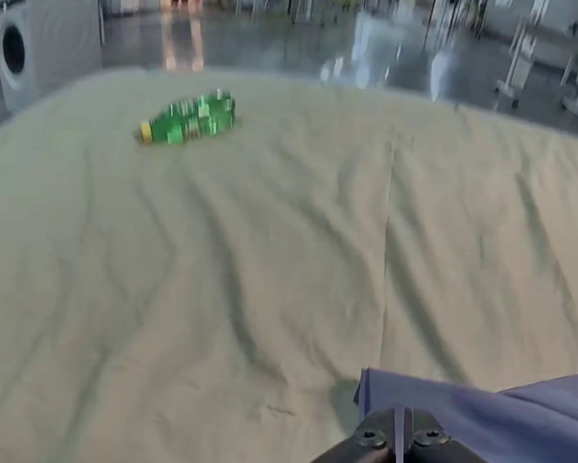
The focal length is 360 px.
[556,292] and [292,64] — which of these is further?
[292,64]

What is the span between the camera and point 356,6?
5.463 meters

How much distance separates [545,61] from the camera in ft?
12.960

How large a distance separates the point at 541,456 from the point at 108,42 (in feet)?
17.392

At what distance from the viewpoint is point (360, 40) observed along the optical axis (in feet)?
12.127

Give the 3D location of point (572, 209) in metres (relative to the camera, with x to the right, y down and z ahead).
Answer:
(0.400, -0.038, 0.405)

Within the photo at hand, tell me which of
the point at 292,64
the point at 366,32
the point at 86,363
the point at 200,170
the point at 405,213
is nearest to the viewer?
the point at 86,363

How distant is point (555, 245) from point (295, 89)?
1.895 ft

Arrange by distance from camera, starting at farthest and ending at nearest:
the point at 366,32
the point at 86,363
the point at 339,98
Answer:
1. the point at 366,32
2. the point at 339,98
3. the point at 86,363

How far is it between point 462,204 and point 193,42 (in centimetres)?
394.8

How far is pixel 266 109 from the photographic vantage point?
0.630 meters

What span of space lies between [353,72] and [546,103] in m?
1.788

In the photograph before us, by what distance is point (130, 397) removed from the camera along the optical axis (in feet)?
0.759

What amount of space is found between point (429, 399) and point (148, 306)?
0.762 feet

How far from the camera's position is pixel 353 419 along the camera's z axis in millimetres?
214

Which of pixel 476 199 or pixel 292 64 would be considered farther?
pixel 292 64

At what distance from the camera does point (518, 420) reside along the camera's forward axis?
176mm

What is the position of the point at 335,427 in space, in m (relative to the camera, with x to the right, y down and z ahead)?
(0.024, 0.126, 0.211)

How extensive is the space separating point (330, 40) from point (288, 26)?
929mm

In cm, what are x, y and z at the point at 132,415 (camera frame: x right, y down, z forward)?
(-11.6, 12.1, 22.1)

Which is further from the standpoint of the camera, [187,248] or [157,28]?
[157,28]

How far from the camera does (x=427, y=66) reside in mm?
3038

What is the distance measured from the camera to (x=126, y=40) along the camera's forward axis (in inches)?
154.83
